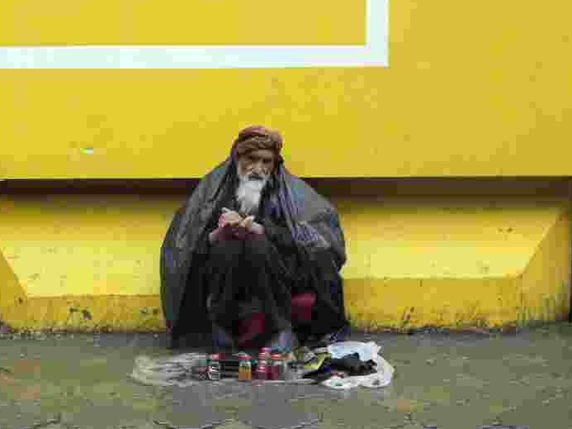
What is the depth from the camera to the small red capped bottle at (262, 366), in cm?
423.8
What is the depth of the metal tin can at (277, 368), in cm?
425.8
